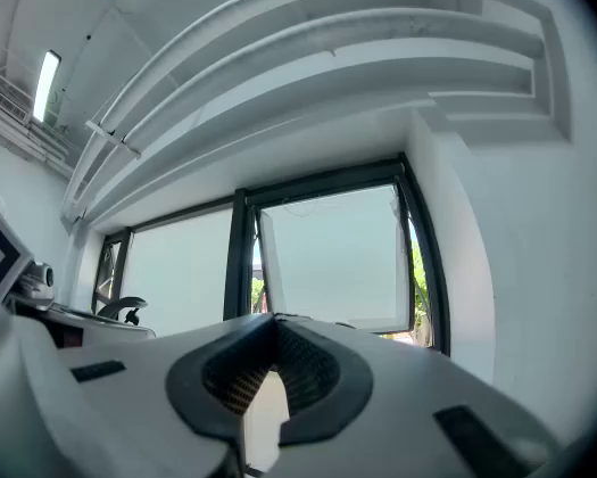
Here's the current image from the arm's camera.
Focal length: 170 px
> How far does the point at <361, 169> lie from the point of view of this shot, in centimeters?
The scene depth at the point at <361, 169> is 81.0 cm.
> How far does the point at <349, 145> lie from the point of view of this shot, in centimeters?
The scene depth at the point at <349, 145> is 71.2 cm.
> How far does the point at <201, 247> lie from the point of view of this shot, in centimeters?
The scene depth at the point at <201, 247> is 111.5 cm.
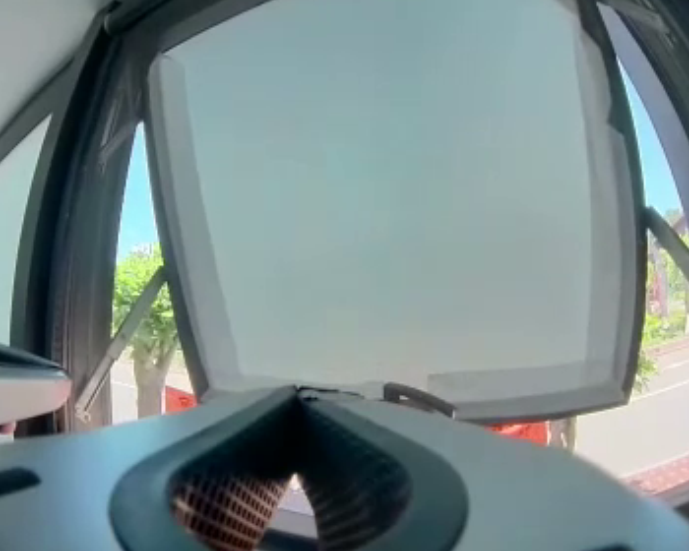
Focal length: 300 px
> How far does the point at <317, 52> lie from the point of view of this shot, in centimeters?
The scene depth at the point at <317, 52> is 39.9 cm.
> How far does the point at <286, 16> lie from the point of view of this shot, in centimeters?
The scene depth at the point at <286, 16> is 38.9 cm.
> How far does the point at <249, 109> lie from the point of view of this shot, in centimeters?
The scene depth at the point at <249, 109> is 44.3 cm.
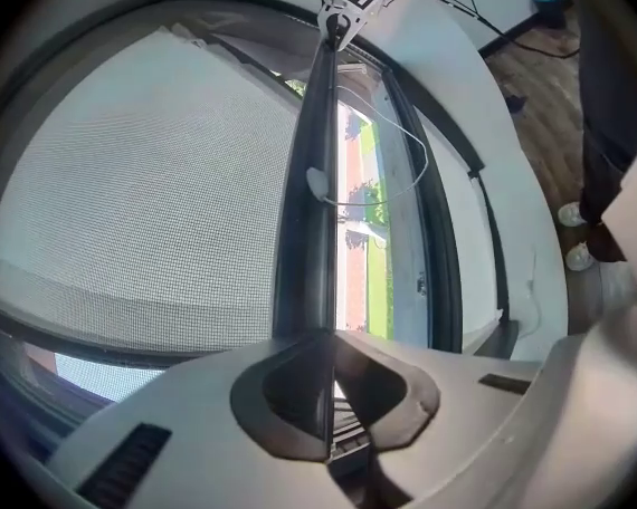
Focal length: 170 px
> How far does the point at <444, 128> lie from the point of view of this shot, in centimeters?
The scene depth at the point at <444, 128> is 54.0 cm.
> How far does the point at <186, 192> lie from the point of view of this shot, in centimeters?
The scene depth at the point at <186, 192> is 27.2 cm.
> How far does the point at <443, 127> lie from the point of view of this shot, in centimeters?
The scene depth at the point at <443, 127> is 53.7 cm.
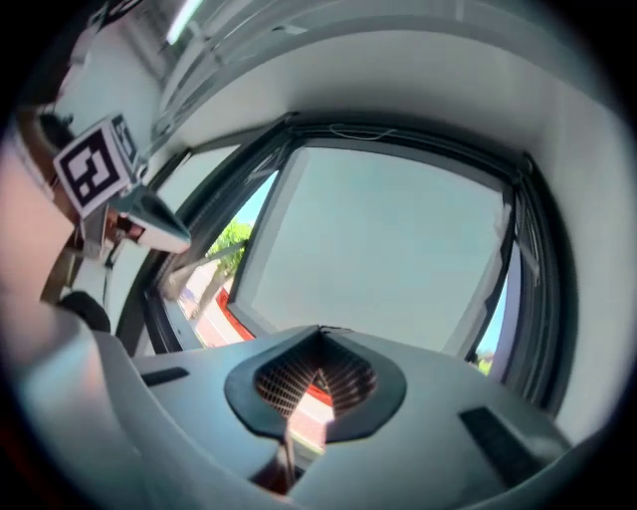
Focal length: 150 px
> How far does the point at <339, 246> lie from the point of view of this shot, in centimeters?
The scene depth at the point at <339, 246> is 44.9 cm.
> How far does the point at <413, 213> lie from the point of view of this shot, in centimeters?
The scene depth at the point at <413, 213> is 38.0 cm.
> How far does the point at <238, 286> lie from the point of view of this shot, in centimeters?
The scene depth at the point at <238, 286> is 57.2 cm.
